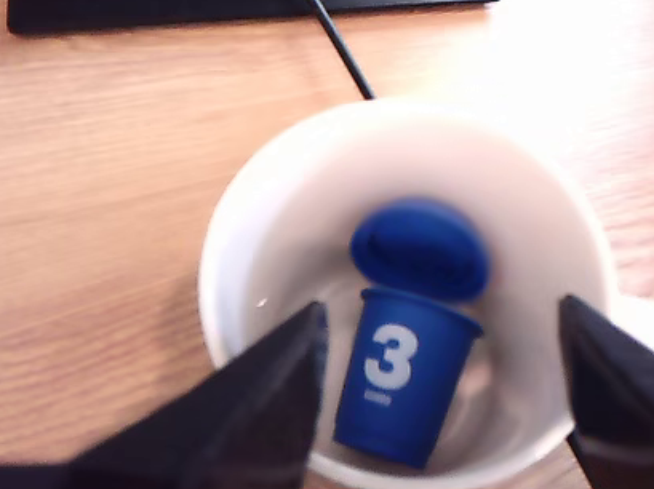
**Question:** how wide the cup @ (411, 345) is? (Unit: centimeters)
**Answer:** About 2.5 cm across.

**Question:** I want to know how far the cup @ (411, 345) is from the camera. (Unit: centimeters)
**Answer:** The depth is 16.5 cm.

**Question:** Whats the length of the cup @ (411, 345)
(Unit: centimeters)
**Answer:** It comes to about 3.5 cm.

